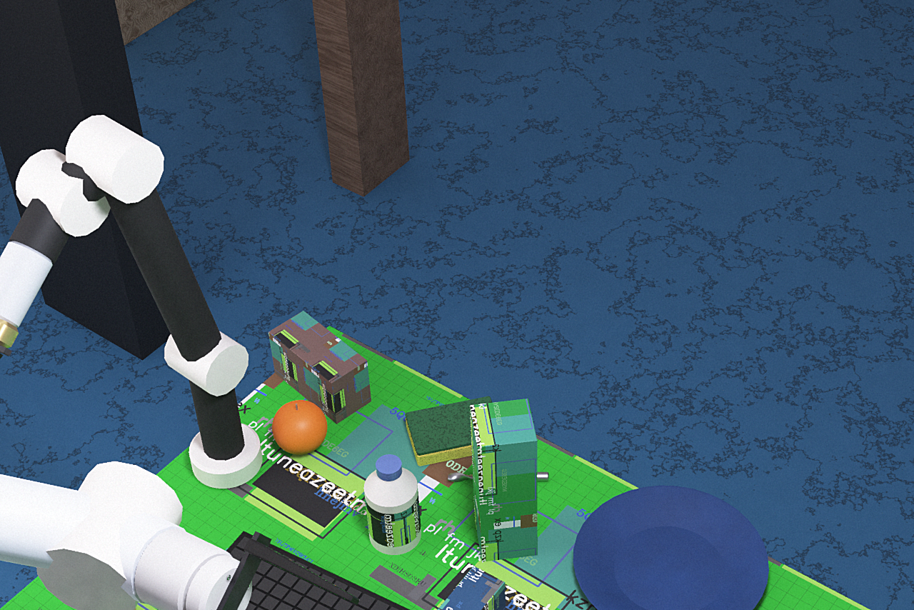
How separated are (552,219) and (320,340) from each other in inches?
58.88

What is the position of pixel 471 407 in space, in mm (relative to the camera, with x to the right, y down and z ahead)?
(16, 115, 1794)

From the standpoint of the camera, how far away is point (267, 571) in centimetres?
186.7

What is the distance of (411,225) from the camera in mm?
3493

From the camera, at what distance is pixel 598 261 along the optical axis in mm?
3384

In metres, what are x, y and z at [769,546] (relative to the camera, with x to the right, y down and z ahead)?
(0.550, 0.426, 2.808)

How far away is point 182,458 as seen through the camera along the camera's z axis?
79.71 inches

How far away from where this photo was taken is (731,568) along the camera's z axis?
1.858 metres

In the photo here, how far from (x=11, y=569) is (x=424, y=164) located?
1346mm

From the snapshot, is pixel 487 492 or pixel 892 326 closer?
pixel 487 492

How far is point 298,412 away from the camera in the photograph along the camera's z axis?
1988mm

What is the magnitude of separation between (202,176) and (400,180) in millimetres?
457

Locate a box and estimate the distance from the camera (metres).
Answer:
(505, 479), 1.791 metres

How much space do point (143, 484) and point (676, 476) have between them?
5.243ft

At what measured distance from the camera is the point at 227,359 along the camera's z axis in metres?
1.858

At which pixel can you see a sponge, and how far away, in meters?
[442,431], 2.006 meters

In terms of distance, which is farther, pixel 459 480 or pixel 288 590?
pixel 459 480

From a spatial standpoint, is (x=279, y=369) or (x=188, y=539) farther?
(x=279, y=369)

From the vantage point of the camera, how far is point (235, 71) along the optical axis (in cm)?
395.4
